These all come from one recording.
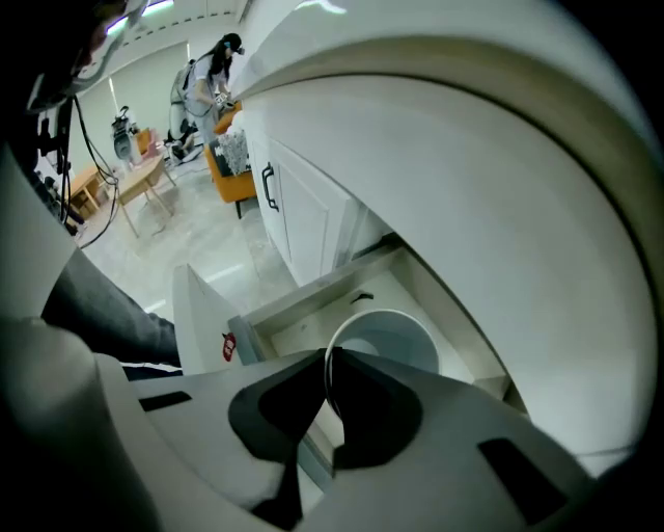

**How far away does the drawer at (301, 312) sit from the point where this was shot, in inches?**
7.0

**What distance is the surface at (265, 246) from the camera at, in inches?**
40.1

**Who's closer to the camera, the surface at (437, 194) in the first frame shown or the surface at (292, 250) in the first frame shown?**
surface at (437, 194) in the first frame shown

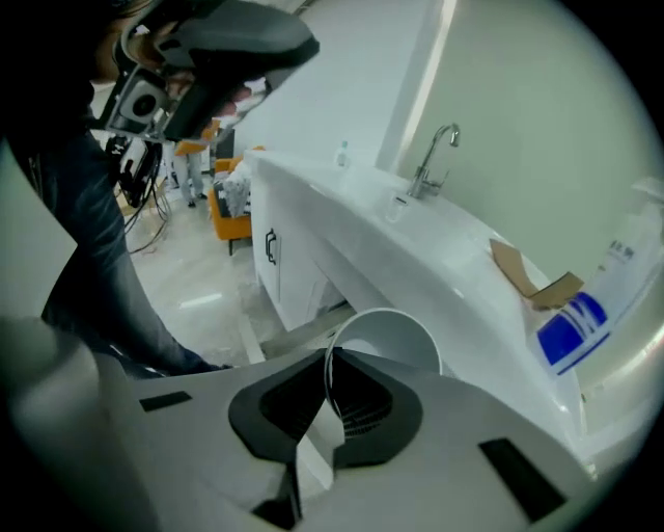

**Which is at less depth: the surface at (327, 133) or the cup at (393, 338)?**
cup at (393, 338)

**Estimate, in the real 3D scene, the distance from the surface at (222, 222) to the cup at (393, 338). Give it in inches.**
49.8

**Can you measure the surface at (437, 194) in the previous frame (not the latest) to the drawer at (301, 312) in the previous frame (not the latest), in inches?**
6.6

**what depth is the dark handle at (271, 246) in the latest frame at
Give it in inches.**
21.5

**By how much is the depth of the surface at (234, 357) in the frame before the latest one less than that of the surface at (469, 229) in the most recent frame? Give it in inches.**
11.1

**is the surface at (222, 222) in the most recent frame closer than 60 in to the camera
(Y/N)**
Y

